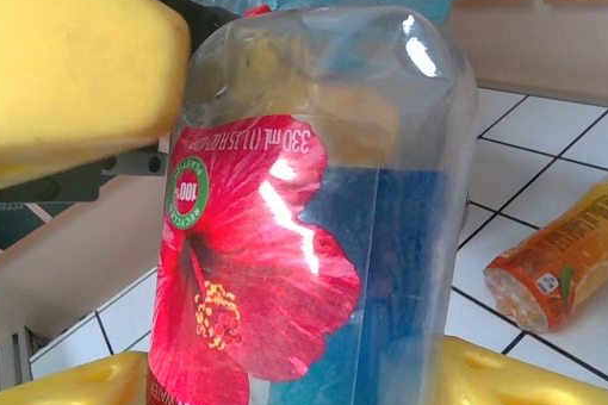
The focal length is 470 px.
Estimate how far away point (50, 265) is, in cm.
65.2
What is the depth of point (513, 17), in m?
0.607
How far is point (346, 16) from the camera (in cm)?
7.7
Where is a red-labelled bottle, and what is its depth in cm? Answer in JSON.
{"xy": [296, 263], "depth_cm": 7.0}
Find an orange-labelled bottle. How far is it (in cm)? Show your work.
Location: (570, 257)
Edge pixels: (561, 217), (607, 280)
Span in pixels = sqrt((607 - 561)^2 + (280 - 217)^2) = 78 px
Physical span: about 5.5 cm
Distance from the camera = focal length * physical span / span in pixels = 470 * 5.5 / 78 = 33.1 cm
